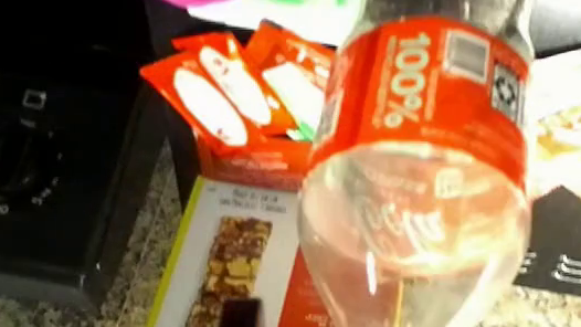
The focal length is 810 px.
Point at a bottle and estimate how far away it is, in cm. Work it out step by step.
Pixel: (415, 207)
Endpoints: (302, 186), (526, 195)
Apparent span = sqrt((526 - 302)^2 + (195 - 186)^2) = 224 px
Actual span ≈ 6.5 cm
Distance = focal length * actual span / apparent span = 810 * 6.5 / 224 = 23.5 cm
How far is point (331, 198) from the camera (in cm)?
23.1
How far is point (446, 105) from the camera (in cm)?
23.2
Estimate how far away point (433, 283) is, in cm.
21.8
